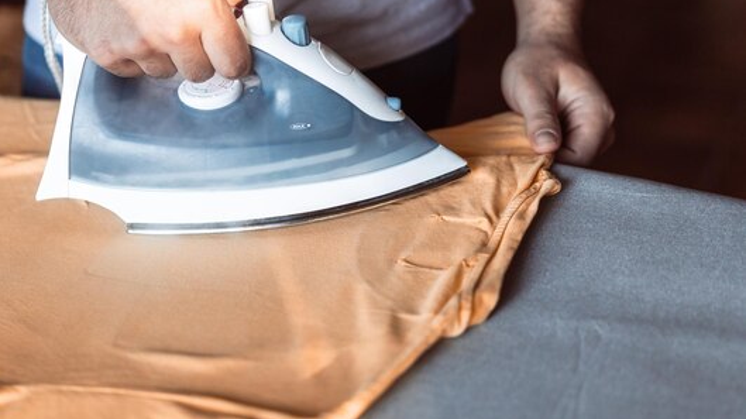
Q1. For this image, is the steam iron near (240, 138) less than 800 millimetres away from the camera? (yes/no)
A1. no

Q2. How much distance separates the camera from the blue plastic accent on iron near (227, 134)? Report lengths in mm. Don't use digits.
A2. one thousand eighty-four millimetres

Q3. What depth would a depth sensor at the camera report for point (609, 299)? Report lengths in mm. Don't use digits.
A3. nine hundred seventy-nine millimetres

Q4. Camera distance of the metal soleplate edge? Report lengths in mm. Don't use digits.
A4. one thousand sixty-four millimetres

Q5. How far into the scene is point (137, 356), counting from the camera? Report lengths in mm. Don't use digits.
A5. nine hundred fifty-three millimetres

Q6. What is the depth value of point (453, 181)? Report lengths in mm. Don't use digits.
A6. one thousand eighty-three millimetres

